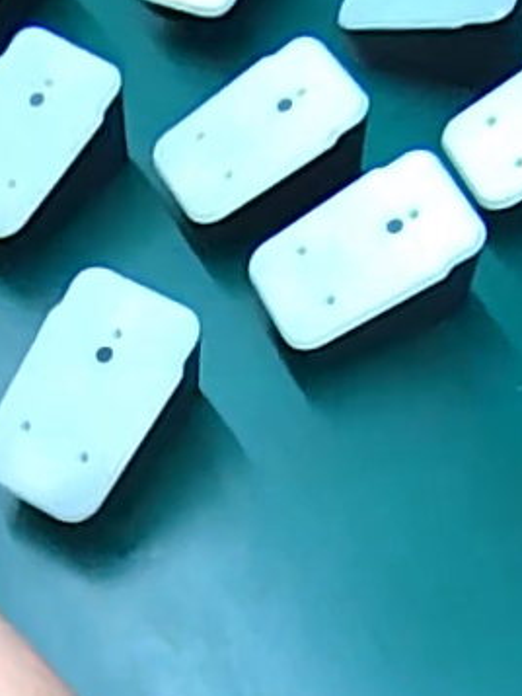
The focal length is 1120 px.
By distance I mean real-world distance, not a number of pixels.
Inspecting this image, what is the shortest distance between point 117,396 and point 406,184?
10.9 cm

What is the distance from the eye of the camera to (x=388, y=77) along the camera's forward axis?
43.0cm

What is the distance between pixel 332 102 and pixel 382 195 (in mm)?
40

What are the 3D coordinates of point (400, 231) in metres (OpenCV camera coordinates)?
(0.043, -0.036, 0.347)

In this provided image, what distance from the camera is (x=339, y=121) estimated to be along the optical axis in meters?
0.368

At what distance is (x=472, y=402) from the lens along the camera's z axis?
0.352m

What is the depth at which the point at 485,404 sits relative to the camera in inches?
13.84

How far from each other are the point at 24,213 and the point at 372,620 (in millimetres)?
175

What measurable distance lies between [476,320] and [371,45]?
11.7cm

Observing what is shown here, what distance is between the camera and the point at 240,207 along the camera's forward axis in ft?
1.231

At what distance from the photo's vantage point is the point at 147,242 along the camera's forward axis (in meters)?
0.401

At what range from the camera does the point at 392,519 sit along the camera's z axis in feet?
1.098

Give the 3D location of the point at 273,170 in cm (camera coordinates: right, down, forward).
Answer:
(0.5, -5.7, 37.5)

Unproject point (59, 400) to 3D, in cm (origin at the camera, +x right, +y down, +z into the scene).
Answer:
(-5.7, 1.6, 32.8)

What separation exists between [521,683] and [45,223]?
0.704ft

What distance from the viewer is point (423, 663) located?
30.9 centimetres

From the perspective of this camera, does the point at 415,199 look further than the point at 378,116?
No

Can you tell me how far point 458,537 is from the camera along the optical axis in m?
0.326

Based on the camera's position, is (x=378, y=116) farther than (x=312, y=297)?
Yes

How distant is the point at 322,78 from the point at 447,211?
0.065 meters

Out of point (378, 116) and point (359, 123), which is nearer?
point (359, 123)
